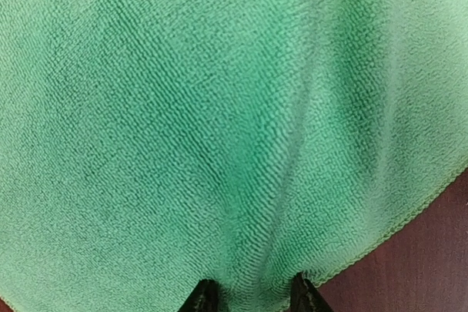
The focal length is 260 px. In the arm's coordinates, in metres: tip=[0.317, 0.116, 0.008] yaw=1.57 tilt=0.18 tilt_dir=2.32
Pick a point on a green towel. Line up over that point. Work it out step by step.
Green towel: at (235, 127)
Spot straight below the gripper: (253, 288)
Error right in the image ≈ -0.004 m
Error up in the image ≈ 0.063 m
Image right, in the arm's axes = (cos(yaw), sin(yaw)) = (cos(1.57), sin(1.57)) = (0.001, 1.000)
Image up, in the arm's axes = (-sin(yaw), cos(yaw)) = (-1.000, 0.001)
Move = error right × image right + error up × image up = -0.004 × (0.001, 1.000) + 0.063 × (-1.000, 0.001) = (-0.063, -0.004) m
Target = tip + move = (0.317, 0.116) + (-0.063, -0.004) = (0.254, 0.112) m
Length of the move = √((-0.063)² + (-0.004)²) = 0.063 m
Lined up before the move (within 0.02 m)? 0.063 ≥ 0.02, so no
